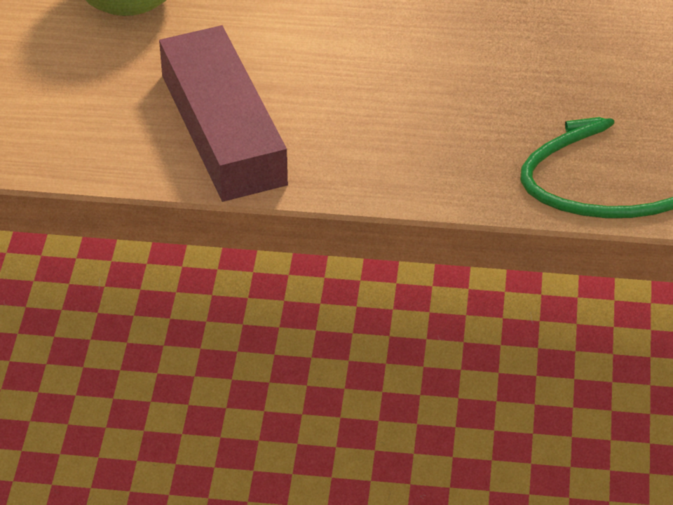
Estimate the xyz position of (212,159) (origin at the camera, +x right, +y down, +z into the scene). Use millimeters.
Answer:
(-61, -46, 1018)

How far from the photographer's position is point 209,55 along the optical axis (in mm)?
1062

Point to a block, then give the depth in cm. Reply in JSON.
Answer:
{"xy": [223, 113], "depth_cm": 103.0}

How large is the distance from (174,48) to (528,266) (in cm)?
21.4

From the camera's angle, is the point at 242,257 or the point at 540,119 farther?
the point at 242,257

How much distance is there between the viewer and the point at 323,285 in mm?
1878

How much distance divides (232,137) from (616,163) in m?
0.193

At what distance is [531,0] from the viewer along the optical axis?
1.132 meters

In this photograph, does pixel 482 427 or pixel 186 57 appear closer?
pixel 186 57

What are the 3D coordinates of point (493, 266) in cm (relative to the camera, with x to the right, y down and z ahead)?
(7.7, 0.7, 102.4)

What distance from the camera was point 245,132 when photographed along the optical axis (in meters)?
1.020

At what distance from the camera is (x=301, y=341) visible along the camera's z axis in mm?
1829

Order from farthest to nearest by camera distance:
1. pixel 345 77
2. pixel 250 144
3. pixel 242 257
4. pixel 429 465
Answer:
pixel 242 257, pixel 429 465, pixel 345 77, pixel 250 144

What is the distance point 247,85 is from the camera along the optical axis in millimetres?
1045

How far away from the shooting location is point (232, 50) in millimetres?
1064

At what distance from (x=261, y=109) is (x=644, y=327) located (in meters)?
0.876

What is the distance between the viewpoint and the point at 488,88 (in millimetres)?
1080

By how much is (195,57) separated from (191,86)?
0.074 ft
